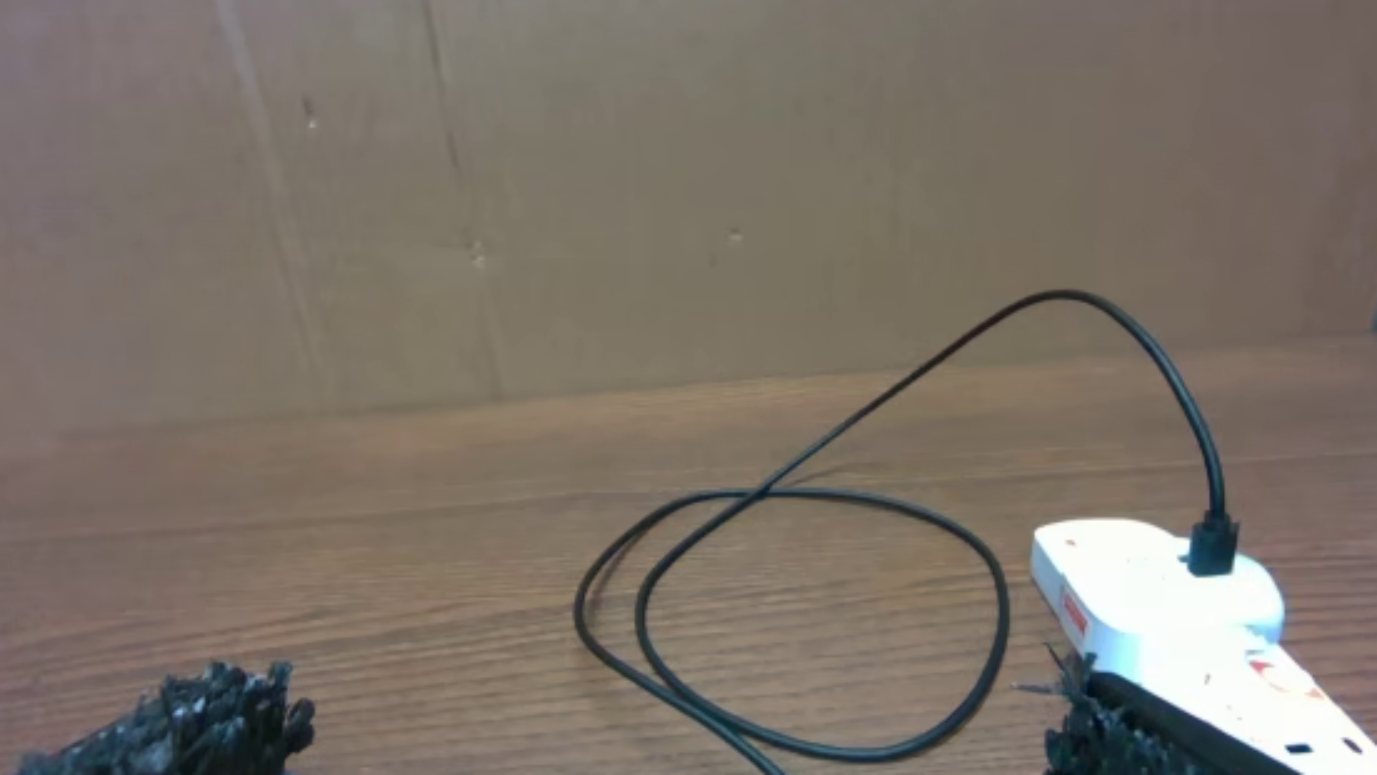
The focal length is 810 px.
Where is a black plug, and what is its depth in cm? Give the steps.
Pixel: (1215, 533)
Edge pixels: (1209, 575), (1216, 515)
Apparent span = √((1216 - 1209)² + (575 - 515)²) = 60 px
Real span ≈ 2.1 cm
Distance = focal length × real span / apparent span = 810 × 2.1 / 60 = 28.4 cm
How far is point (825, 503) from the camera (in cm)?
45.7
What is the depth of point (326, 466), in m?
0.568
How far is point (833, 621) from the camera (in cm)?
37.2
